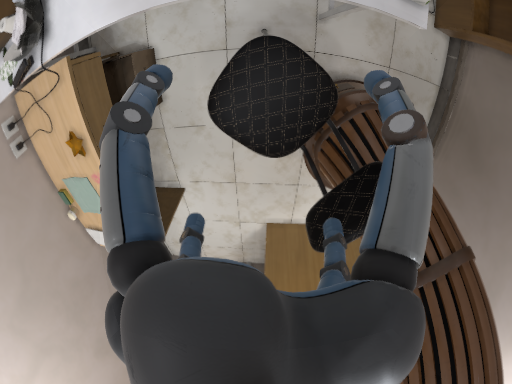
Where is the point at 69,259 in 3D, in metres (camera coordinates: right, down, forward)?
(-1.128, 0.408, 0.801)

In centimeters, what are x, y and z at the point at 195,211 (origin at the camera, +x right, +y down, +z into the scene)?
(-52.8, 17.0, 170.4)

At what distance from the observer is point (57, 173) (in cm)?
65.7

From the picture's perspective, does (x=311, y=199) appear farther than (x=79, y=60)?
Yes

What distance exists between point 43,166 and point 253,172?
1.333 meters

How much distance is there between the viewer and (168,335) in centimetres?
2.4

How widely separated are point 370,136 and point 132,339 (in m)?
0.883

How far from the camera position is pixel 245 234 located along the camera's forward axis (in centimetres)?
188.4

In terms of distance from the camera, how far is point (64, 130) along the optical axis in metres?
0.503

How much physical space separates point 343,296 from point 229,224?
5.866ft

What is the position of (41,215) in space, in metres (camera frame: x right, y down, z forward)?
(-1.126, 0.123, 0.622)

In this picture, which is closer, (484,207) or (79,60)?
(79,60)

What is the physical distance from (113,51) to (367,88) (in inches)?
55.05

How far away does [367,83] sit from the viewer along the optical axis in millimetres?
107

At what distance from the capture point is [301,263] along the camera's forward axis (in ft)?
4.697

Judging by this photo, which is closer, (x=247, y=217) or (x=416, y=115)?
(x=416, y=115)

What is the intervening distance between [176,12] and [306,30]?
674mm

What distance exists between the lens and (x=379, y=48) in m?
0.746

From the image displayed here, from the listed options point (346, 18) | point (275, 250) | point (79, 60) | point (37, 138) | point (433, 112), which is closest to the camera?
point (79, 60)

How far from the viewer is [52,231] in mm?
694

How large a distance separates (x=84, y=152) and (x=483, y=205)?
1840 mm

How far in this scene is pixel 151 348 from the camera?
0.023 meters

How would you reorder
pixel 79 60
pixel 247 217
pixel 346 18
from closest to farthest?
pixel 79 60 → pixel 346 18 → pixel 247 217
